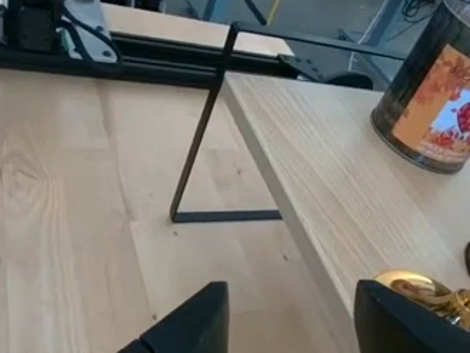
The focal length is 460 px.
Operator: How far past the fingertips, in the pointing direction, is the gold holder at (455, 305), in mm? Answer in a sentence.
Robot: The axial distance from the jaws to the gold holder at (455, 305) is 70 mm.
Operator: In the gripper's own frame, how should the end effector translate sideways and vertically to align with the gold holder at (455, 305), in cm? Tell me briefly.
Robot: Move 7.5 cm to the right and 4.4 cm down.
